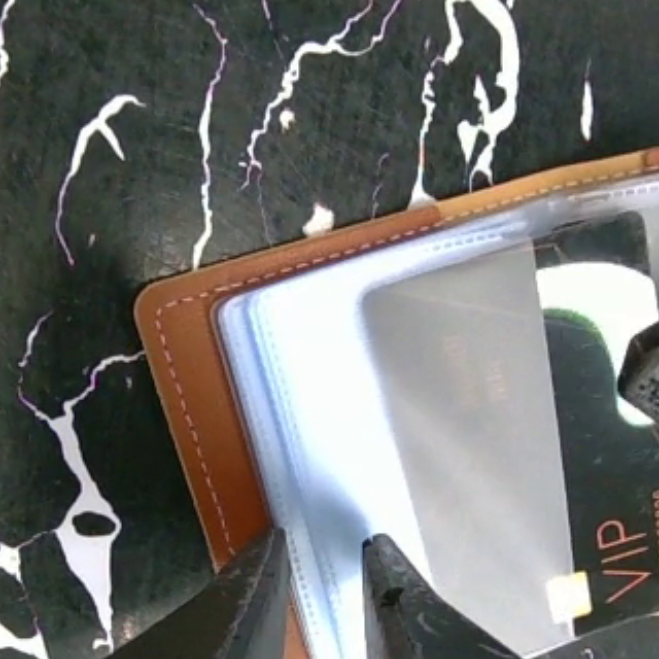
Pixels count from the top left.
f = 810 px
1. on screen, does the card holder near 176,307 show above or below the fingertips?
above
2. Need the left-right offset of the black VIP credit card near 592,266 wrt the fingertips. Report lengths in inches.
1.9 inches right
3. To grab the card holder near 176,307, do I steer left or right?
left
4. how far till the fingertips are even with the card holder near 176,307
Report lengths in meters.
0.023 meters
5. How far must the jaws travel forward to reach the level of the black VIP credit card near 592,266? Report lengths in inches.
1.5 inches
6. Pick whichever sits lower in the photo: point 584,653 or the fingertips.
point 584,653
